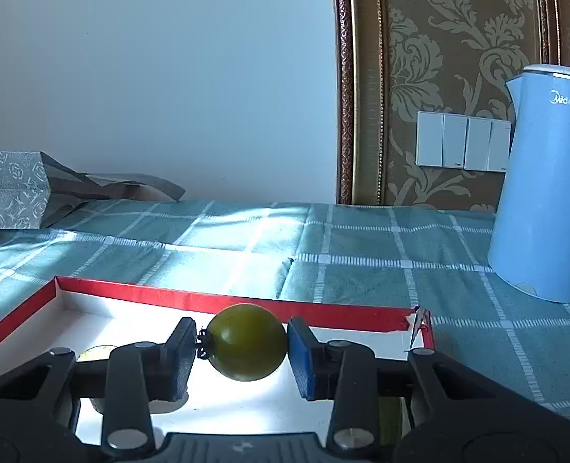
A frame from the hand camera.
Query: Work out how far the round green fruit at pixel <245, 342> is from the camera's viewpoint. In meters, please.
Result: It's 0.126m away.
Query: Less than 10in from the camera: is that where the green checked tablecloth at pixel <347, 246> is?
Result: nope
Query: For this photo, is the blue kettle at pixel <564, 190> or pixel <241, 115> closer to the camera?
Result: The blue kettle at pixel <564, 190> is closer.
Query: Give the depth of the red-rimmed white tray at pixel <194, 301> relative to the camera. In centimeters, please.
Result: Approximately 28.9cm.
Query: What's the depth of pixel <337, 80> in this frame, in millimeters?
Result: Roughly 569mm.
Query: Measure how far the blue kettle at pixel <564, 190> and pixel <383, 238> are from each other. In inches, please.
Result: roughly 9.1in
